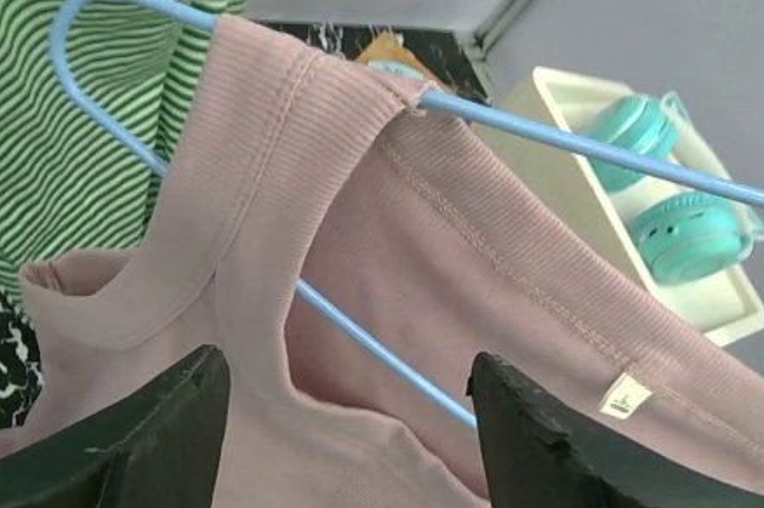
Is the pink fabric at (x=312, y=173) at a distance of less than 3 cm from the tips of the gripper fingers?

Nope

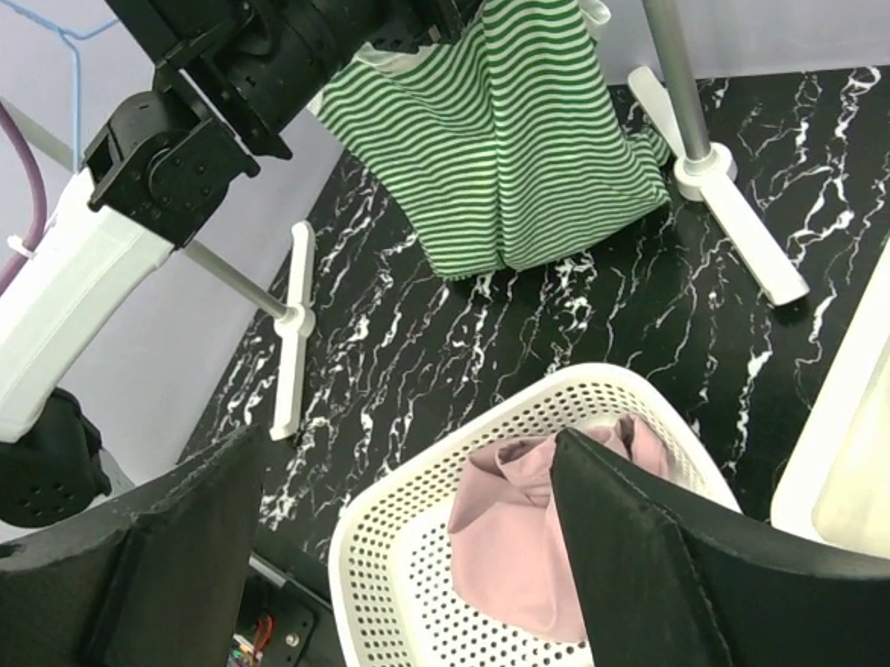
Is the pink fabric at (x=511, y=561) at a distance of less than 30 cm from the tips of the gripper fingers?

Nope

